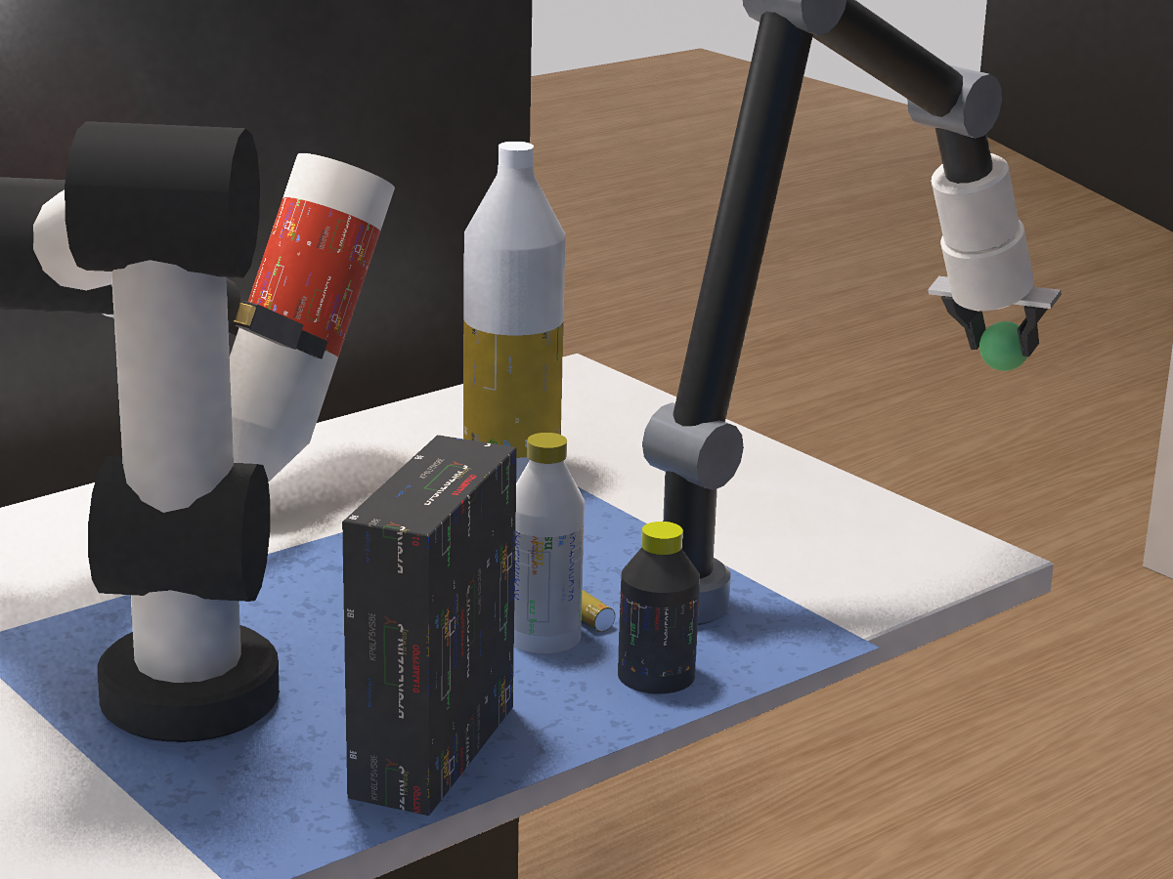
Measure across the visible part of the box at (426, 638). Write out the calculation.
Physical size: about 25.5 cm
Endpoints: (424, 814), (430, 440)
Size in the image = sqrt((430 - 424)^2 + (814 - 440)^2) = 374 px
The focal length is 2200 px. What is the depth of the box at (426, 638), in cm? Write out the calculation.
Distance = focal length * physical size / size in the image = 2200 * 25.5 / 374 = 150.0 cm
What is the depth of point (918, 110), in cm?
185.3
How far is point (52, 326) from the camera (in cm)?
200.6
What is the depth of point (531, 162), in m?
1.878
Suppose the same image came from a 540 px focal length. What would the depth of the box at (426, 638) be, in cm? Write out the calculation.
Distance = focal length * physical size / size in the image = 540 * 25.5 / 374 = 36.8 cm
